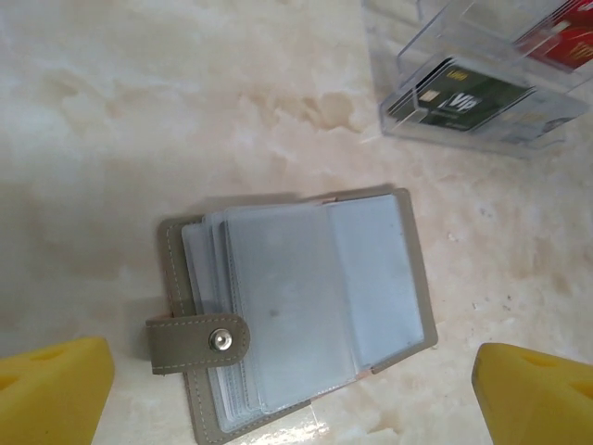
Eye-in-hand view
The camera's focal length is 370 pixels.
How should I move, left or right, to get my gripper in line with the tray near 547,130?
right
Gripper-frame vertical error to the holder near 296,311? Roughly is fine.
down 5cm
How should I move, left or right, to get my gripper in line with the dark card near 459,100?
right
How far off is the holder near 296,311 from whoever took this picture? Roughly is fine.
18cm
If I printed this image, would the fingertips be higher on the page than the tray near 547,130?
no
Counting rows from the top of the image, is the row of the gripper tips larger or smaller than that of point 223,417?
smaller
